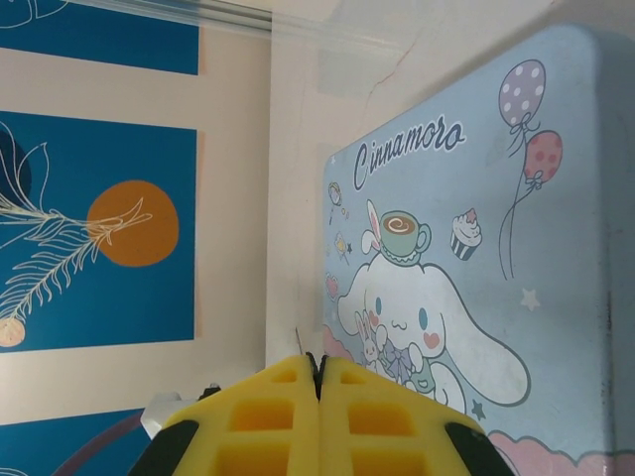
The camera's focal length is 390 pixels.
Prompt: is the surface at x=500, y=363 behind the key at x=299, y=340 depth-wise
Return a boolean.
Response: False

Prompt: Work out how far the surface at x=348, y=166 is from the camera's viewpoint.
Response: Approximately 211mm

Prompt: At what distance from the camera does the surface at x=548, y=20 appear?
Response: Approximately 182mm

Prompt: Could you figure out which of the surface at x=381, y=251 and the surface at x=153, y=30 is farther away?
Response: The surface at x=153, y=30

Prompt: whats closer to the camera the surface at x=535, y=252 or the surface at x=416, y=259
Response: The surface at x=535, y=252

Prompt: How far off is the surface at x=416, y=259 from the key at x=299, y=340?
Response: Approximately 417mm

